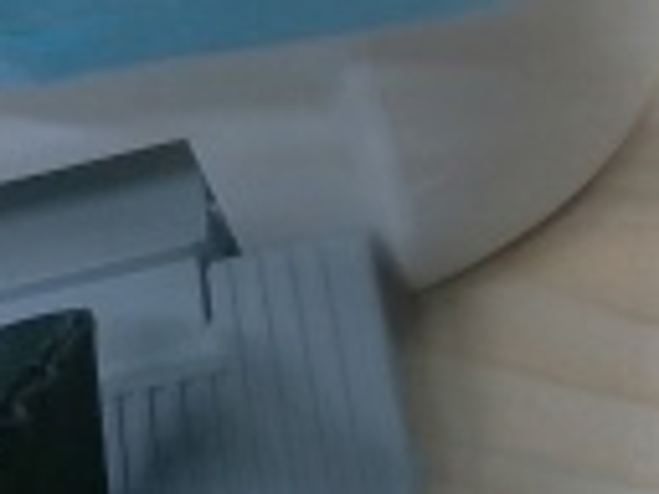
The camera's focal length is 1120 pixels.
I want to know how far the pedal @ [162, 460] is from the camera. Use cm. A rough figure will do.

Roughly 10 cm.

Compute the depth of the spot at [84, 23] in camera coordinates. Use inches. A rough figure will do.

3 in from the camera.

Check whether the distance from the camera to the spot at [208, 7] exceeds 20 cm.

no

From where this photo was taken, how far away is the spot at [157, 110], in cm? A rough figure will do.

I'd say 9 cm.

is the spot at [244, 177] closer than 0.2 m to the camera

yes

